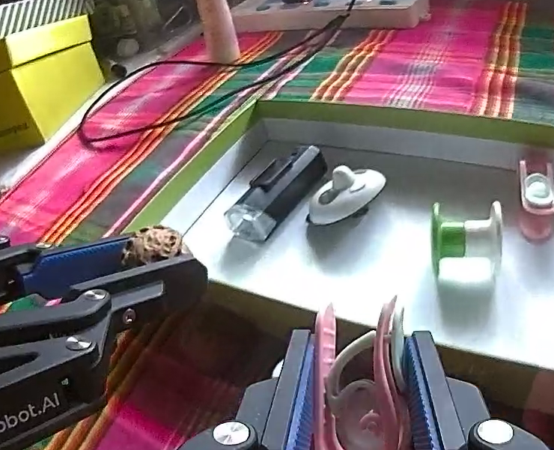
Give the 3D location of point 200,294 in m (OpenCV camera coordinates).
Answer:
(-0.028, 0.025, 0.163)

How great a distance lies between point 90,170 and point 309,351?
333mm

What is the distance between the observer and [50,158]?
0.43 meters

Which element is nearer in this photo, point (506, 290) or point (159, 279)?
point (159, 279)

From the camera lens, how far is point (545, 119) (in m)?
0.27

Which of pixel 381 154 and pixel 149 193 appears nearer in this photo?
pixel 381 154

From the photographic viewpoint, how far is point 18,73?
42.0 centimetres

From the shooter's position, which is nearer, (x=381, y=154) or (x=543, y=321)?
(x=543, y=321)

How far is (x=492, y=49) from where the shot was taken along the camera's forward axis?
370mm

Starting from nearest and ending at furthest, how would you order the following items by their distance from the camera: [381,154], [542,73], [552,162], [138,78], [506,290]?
[506,290] → [552,162] → [381,154] → [542,73] → [138,78]

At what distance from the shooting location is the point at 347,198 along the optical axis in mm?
228

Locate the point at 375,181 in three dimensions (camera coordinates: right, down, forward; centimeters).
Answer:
(5.1, -2.3, 23.5)

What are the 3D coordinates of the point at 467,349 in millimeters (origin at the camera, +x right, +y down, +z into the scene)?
(61, 41, 136)

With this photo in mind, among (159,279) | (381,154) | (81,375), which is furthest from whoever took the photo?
(381,154)

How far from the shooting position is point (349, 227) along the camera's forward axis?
24.2cm

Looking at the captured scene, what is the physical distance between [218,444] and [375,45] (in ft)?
1.37

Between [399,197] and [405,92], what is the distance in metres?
0.12

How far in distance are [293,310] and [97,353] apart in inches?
3.33

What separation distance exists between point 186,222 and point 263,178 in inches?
2.17

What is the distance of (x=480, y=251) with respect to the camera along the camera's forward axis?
0.603 feet

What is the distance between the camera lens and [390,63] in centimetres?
37.6

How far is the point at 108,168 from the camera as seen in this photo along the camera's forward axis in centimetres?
37.3

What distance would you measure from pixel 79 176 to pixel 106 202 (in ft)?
0.22
